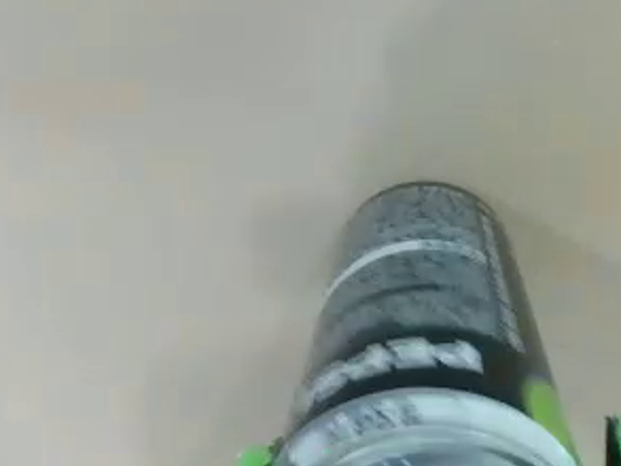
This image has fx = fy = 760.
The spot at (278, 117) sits 23.9 cm from the camera.
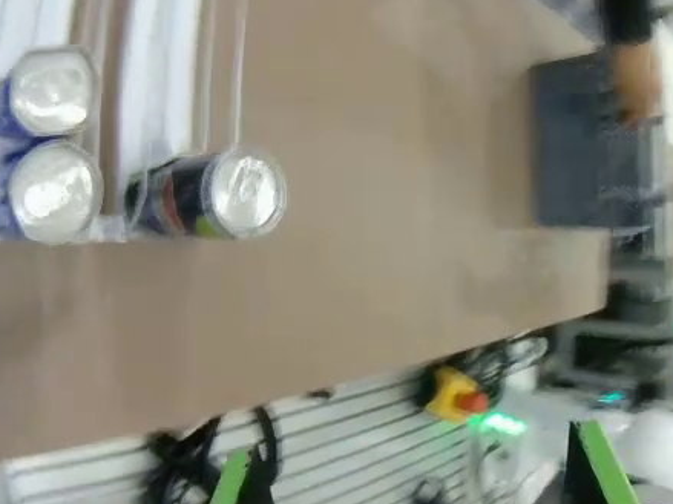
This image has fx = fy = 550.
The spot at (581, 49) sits 100.5 cm from the camera.
